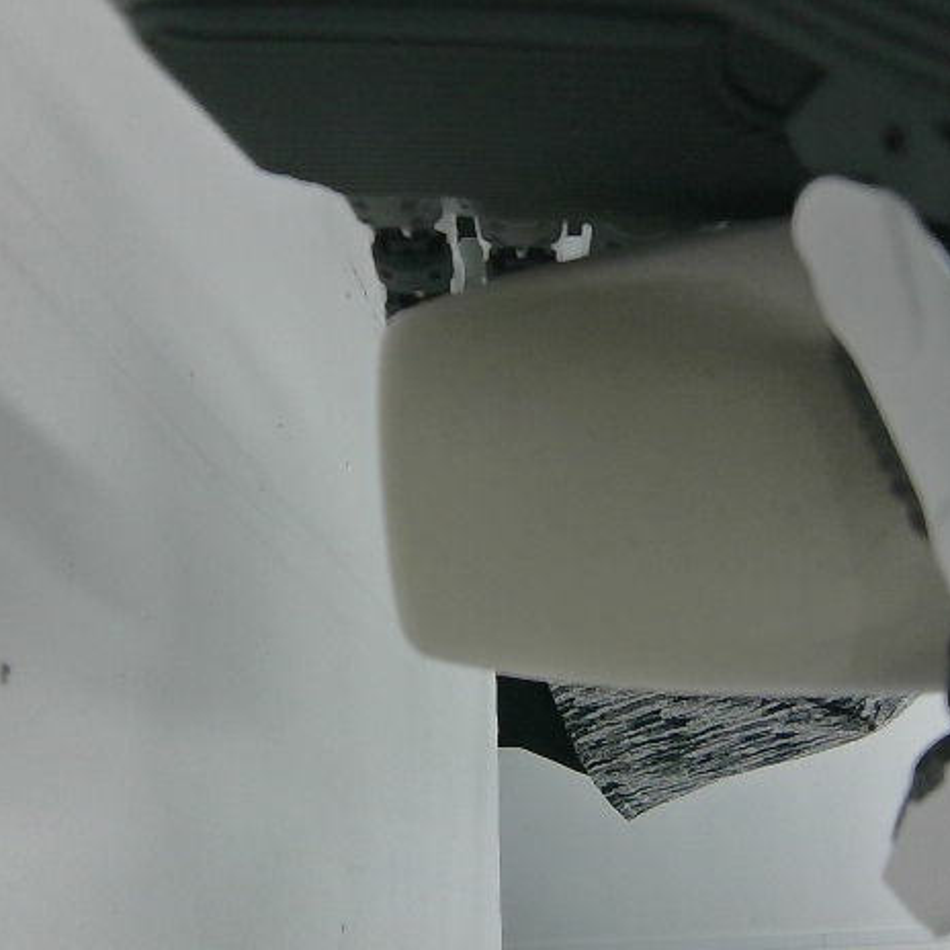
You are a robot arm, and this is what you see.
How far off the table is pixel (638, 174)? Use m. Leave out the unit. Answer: 0.205
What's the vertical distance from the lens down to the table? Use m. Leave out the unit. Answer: 0.205
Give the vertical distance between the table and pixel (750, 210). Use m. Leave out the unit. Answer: 0.216
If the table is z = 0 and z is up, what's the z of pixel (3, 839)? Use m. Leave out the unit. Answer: 0.000
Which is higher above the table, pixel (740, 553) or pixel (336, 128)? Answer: pixel (740, 553)
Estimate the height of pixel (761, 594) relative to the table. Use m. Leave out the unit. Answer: 0.214
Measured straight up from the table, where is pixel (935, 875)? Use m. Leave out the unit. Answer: 0.230
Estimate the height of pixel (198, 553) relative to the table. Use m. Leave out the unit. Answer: 0.000
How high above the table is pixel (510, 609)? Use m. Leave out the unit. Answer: 0.183
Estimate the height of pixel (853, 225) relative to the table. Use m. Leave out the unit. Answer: 0.222
